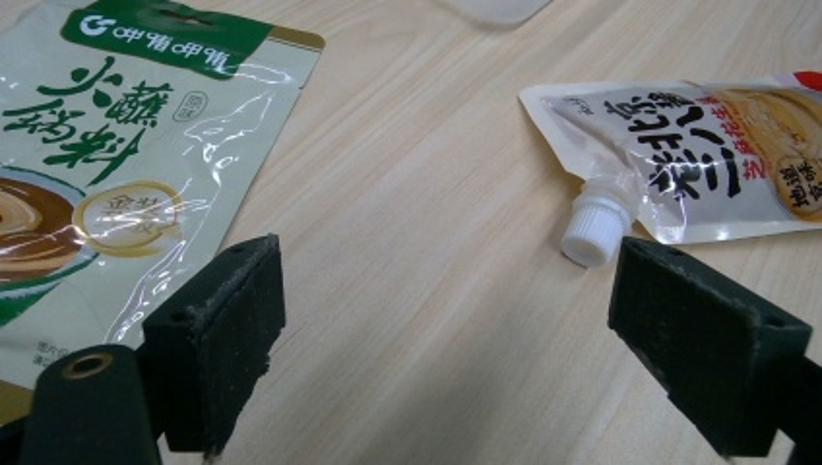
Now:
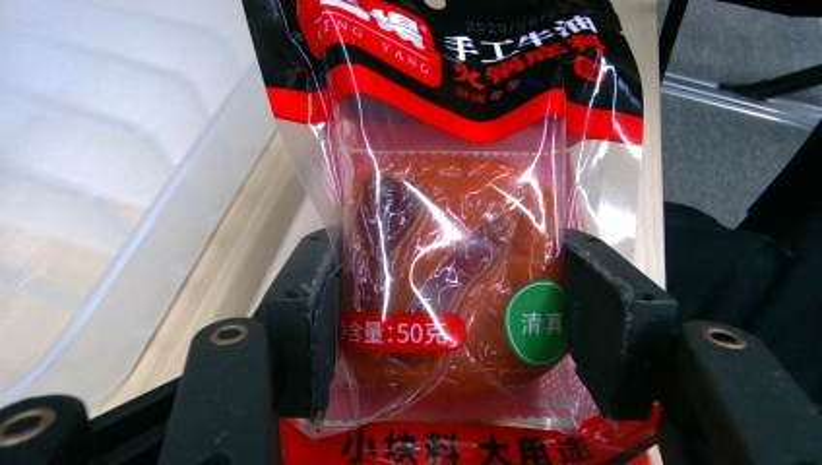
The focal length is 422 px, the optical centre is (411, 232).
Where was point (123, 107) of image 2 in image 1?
out of view
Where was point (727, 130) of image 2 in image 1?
out of view
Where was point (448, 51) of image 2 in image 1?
out of view
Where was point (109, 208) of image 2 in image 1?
out of view
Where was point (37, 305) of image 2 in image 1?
out of view
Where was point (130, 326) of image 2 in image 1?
out of view
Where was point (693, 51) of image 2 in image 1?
out of view
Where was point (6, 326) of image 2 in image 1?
out of view
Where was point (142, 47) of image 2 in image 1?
out of view
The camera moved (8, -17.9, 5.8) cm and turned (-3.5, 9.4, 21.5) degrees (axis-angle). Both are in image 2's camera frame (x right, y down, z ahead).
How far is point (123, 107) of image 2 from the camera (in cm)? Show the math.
In image 1: out of view, so can't triangulate
Depth ~ 21.9 cm
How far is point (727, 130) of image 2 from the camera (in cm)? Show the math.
In image 1: out of view, so can't triangulate
Depth ~ 113.0 cm
